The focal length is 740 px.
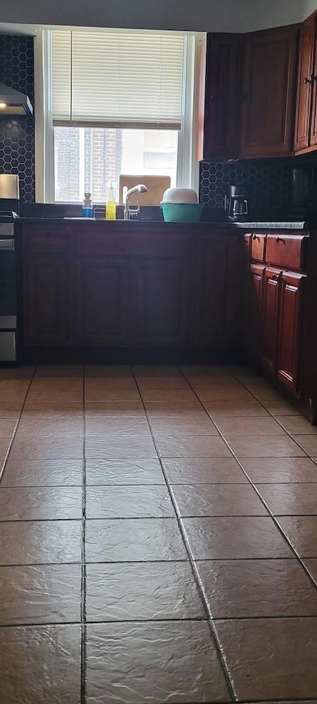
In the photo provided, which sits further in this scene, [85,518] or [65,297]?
[65,297]

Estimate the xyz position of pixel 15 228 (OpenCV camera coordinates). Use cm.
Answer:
(-82, -70, 421)

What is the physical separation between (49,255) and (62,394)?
39.1 inches

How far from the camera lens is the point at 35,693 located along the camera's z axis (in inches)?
52.7

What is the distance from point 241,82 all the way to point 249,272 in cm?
133

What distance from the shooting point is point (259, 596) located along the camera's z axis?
5.62ft

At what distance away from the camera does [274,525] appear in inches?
83.4

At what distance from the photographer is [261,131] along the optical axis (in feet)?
15.4

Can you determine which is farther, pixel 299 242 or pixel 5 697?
pixel 299 242

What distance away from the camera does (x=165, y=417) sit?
3.28 m

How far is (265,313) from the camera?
153 inches

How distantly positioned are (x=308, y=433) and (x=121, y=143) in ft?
9.15

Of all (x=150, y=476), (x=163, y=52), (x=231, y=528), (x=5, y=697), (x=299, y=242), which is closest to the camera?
(x=5, y=697)

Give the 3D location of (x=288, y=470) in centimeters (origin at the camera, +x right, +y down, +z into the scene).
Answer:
(46, 42, 260)

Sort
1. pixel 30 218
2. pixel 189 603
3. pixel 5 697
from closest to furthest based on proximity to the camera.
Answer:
pixel 5 697 → pixel 189 603 → pixel 30 218

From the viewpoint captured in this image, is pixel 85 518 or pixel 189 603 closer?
pixel 189 603

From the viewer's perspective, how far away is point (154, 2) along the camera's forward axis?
465 centimetres

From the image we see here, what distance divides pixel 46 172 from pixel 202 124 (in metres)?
1.09

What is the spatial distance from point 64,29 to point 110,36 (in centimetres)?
35

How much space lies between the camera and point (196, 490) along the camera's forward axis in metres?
2.39

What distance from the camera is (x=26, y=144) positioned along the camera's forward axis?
4.91 metres

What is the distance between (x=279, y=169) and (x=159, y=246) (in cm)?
125

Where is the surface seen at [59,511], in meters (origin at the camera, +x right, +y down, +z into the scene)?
(-0.30, 0.48, 2.20)
